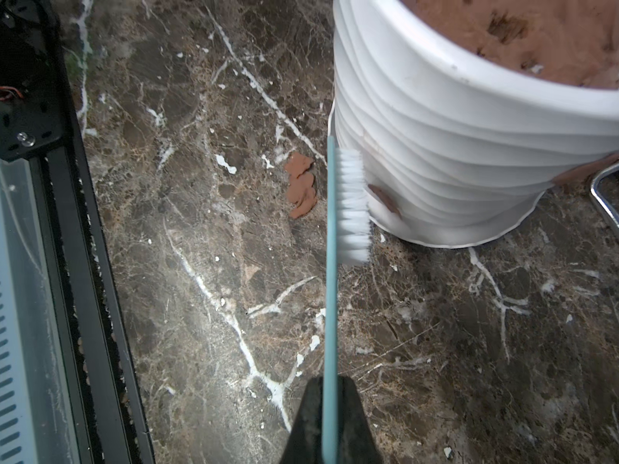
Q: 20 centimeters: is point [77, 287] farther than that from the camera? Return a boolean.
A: true
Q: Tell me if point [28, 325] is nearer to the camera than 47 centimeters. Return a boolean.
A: true
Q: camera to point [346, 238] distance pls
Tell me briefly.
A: 10.8 centimeters or so.
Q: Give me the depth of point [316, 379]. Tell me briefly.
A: It's 8.8 centimeters away.
